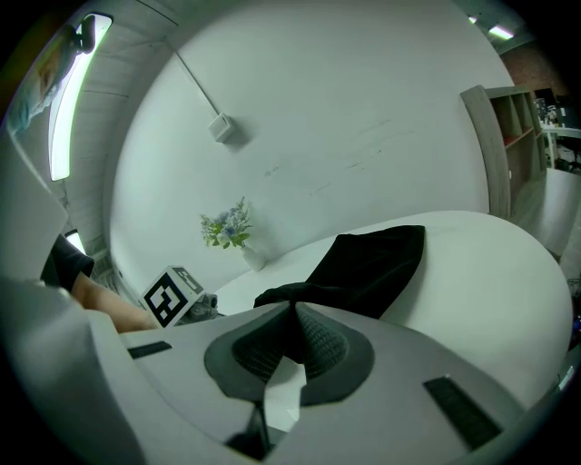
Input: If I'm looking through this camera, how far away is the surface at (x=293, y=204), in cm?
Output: I'd say 53.0 cm.
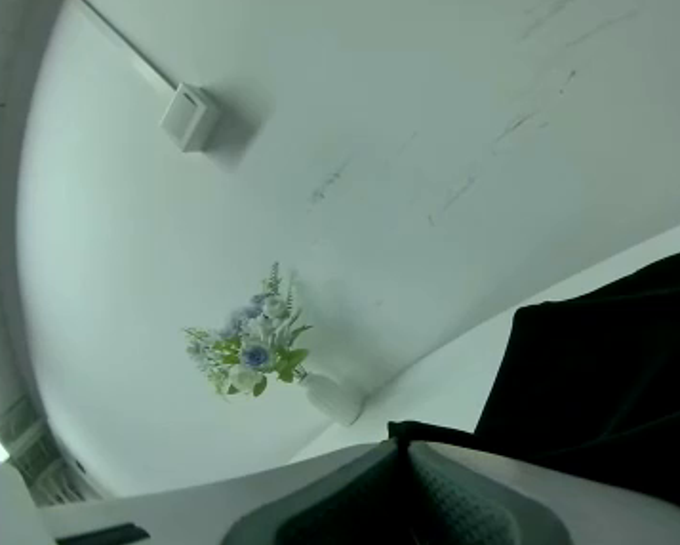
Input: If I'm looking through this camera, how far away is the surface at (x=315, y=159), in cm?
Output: I'd say 44.9 cm.
